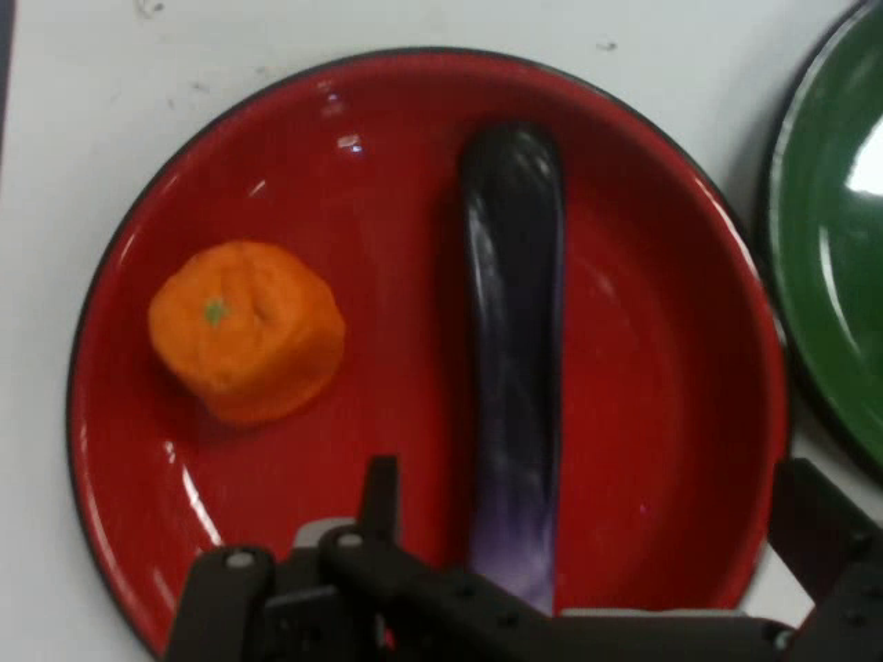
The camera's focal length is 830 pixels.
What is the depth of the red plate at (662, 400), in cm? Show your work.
True size ≈ 23.9 cm
Opposite edges: (74, 369), (771, 313)
Size in pixels = √((771 - 74)² + (369 - 313)²) = 699 px
Depth = focal length · true size / size in pixels = 830 · 23.9 / 699 = 28.4 cm
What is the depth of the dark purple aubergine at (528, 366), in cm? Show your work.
True size ≈ 3.0 cm
Opposite edges: (475, 368), (561, 366)
Size in pixels = √((561 - 475)² + (368 - 366)²) = 86 px
Depth = focal length · true size / size in pixels = 830 · 3.0 / 86 = 29.0 cm
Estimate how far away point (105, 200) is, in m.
0.326
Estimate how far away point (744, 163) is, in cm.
31.1
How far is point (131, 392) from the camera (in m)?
0.302
